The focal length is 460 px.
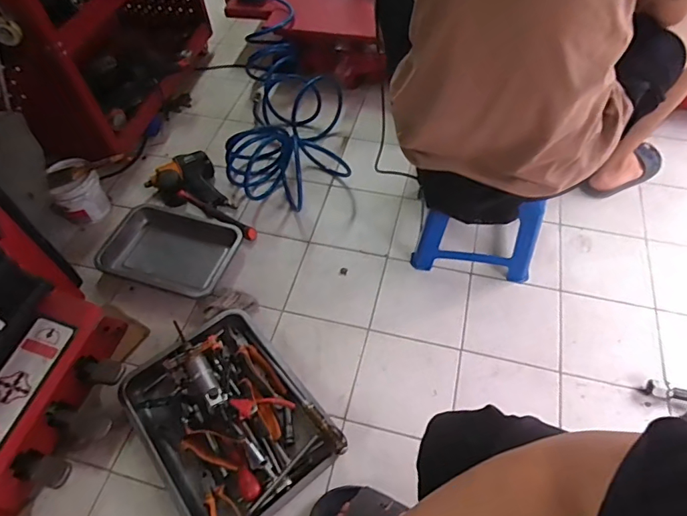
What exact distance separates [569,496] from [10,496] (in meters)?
0.912

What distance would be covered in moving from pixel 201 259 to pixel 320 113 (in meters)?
0.612

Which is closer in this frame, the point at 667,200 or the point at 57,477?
the point at 57,477

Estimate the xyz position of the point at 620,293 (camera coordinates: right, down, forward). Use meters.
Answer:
(0.638, 0.082, 1.058)

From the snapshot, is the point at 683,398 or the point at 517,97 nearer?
the point at 517,97

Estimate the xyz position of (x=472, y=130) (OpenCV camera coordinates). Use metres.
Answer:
(0.210, -0.207, 0.745)

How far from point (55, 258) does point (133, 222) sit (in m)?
0.253

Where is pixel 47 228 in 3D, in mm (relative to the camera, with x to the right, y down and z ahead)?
(-699, -70, 1084)

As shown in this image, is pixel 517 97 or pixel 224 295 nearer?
pixel 517 97

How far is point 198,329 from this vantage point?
39.50 inches

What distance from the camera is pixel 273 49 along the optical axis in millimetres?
1509

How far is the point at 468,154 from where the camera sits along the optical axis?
77.9 centimetres

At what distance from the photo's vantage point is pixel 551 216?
3.935ft

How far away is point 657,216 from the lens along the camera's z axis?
120.0 centimetres

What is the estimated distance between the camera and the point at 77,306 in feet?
2.575

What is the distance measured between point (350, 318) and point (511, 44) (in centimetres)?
63.6

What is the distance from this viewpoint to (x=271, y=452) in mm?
845

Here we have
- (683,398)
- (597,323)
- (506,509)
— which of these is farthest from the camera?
(597,323)

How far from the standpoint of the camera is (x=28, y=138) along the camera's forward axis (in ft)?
3.152

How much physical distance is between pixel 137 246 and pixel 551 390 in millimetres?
1008

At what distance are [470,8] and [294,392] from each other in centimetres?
70.8

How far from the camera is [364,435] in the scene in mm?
887

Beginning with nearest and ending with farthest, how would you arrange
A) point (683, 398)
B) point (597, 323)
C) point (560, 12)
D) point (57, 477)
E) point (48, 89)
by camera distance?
point (560, 12) < point (57, 477) < point (683, 398) < point (597, 323) < point (48, 89)
